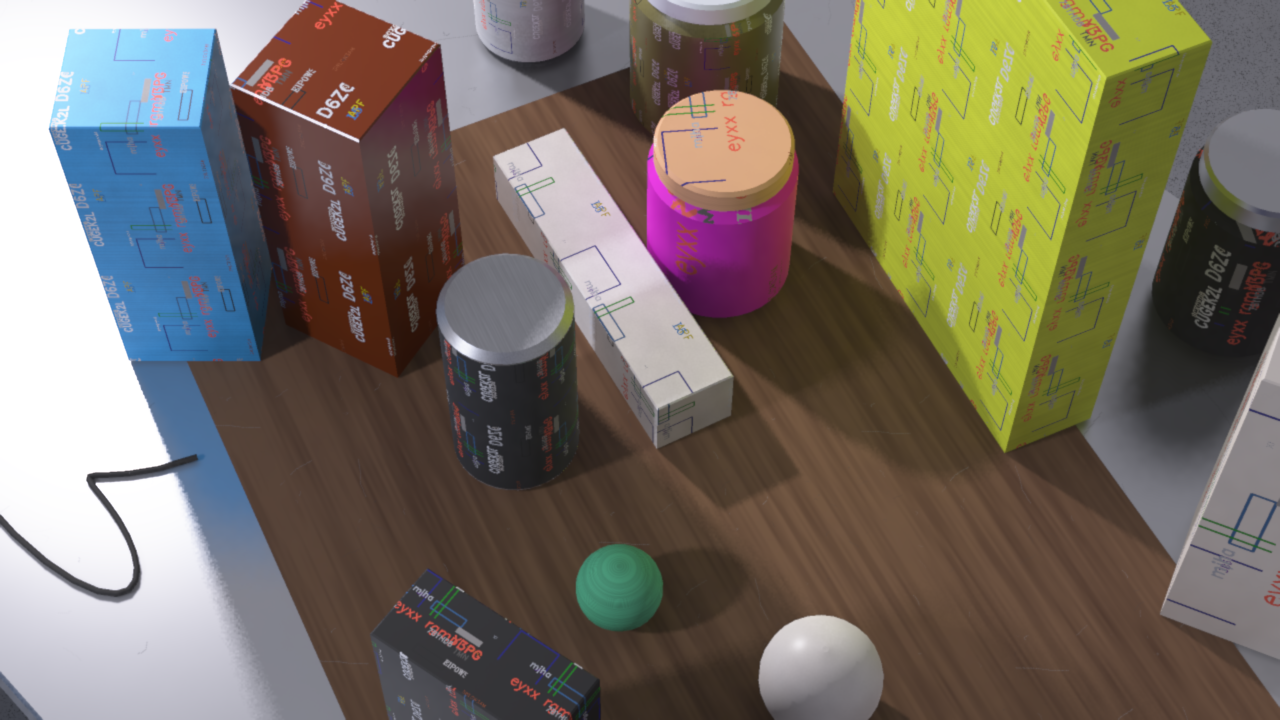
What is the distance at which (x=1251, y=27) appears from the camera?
7.192 ft

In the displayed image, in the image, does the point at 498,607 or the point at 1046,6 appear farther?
the point at 498,607

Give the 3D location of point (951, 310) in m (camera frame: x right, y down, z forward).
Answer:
(0.163, -0.026, 1.099)

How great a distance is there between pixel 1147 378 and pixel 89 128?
56.3 centimetres

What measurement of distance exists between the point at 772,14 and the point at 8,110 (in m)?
0.455

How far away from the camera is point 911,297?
114.4 cm

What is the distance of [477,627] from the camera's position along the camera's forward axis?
85.9 centimetres

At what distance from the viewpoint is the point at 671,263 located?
3.673ft

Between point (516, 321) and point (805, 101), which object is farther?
point (805, 101)

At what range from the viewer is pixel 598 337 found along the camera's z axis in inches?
43.98

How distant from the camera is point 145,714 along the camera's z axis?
3.326 ft

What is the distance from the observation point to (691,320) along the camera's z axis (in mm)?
1102

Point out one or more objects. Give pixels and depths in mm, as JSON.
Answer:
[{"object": "jar", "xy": [722, 201], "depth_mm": 1065}]

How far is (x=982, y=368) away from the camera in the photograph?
42.80 inches

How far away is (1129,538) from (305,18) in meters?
0.488

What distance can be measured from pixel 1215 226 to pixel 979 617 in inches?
9.08

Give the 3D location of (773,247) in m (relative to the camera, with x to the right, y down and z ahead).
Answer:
(0.071, -0.059, 1.109)

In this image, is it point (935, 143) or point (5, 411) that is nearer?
point (935, 143)
